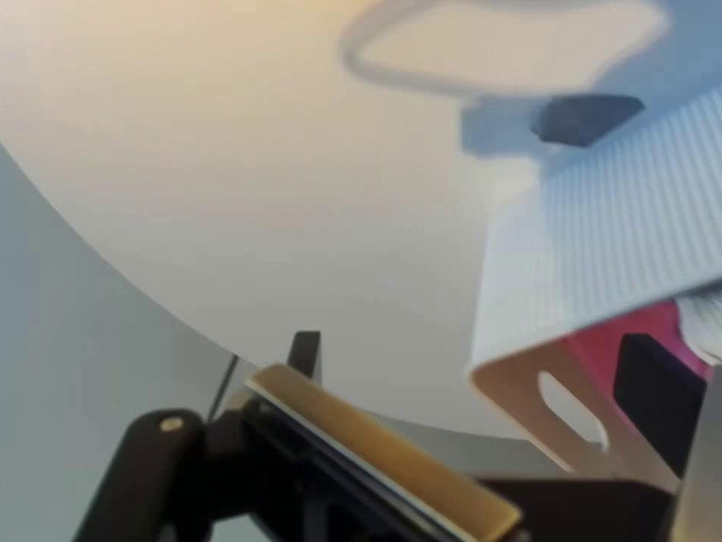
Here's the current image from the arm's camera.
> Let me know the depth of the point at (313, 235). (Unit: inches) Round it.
The camera is 21 inches from the point at (313, 235).
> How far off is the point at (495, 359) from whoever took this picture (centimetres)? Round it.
Roughly 35 centimetres.
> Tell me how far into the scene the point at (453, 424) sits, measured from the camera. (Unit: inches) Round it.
Somewhere near 29 inches.
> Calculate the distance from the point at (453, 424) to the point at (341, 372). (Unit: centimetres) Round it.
I get 17 centimetres.
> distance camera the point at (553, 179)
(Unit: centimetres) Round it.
42 centimetres, roughly.
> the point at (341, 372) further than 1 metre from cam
No.
